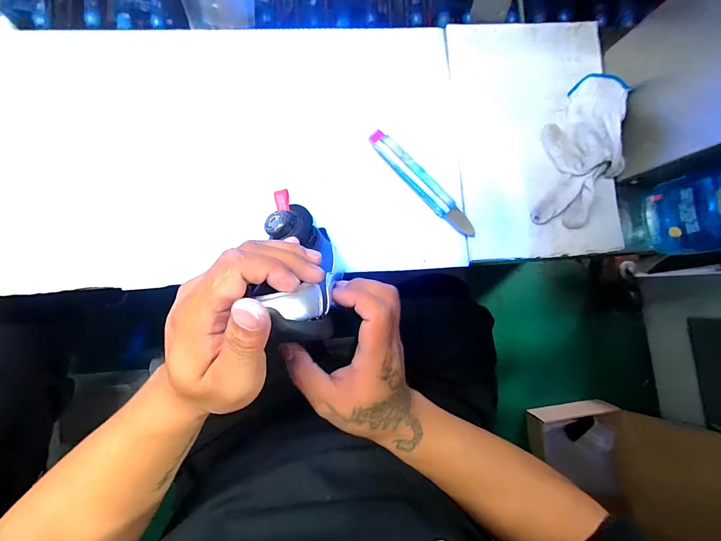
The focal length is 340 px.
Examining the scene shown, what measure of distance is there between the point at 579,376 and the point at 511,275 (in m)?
0.39

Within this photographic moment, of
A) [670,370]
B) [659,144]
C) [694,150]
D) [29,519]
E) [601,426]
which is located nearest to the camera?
[29,519]

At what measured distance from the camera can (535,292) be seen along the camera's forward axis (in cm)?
112.2

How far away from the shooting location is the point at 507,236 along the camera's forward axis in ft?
1.35

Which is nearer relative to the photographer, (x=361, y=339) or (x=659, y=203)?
(x=361, y=339)

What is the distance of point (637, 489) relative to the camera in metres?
1.02

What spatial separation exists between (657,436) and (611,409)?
136mm

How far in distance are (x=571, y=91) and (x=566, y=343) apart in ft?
3.05

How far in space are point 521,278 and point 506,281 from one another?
0.05 m

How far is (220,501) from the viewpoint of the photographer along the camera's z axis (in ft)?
0.99

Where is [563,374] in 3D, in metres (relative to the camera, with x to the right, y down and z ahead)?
(0.654, 0.335, 1.094)

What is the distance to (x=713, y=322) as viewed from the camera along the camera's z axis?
885 mm

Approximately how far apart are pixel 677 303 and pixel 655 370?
0.802 feet

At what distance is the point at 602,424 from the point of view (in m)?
1.13

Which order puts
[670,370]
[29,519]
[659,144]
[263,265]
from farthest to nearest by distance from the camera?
[670,370] → [659,144] → [29,519] → [263,265]

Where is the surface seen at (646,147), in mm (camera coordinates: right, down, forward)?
(331, -142, 392)

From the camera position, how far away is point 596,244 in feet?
1.37

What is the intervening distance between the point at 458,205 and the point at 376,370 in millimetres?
243

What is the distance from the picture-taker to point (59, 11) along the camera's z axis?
1.433 feet

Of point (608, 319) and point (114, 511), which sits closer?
point (114, 511)

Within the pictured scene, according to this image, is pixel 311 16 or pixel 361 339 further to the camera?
pixel 311 16

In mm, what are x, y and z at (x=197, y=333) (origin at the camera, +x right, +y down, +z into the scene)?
(-97, 38, 202)

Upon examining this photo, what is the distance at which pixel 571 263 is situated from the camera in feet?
3.65
